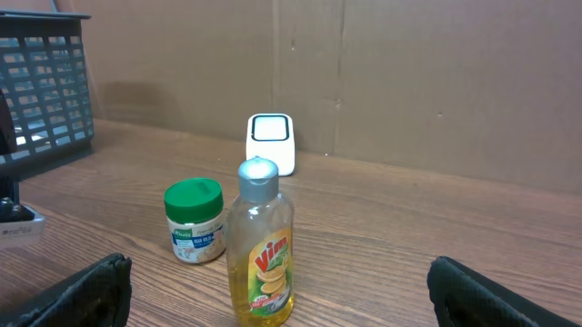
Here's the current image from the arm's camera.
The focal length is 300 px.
To push the green-lidded jar away from the gripper, which side of it should your hand go on, right or left, as seen from the camera?
[1] left [2] right
2
From the camera's view, if the gripper moved a little rightward, would the space between it and the green-lidded jar get larger or smaller?
[1] larger [2] smaller
1
Would the green-lidded jar need a longer hook than the yellow bottle @ column 259, row 219 to pull it in to the camera?
[1] yes [2] no
1
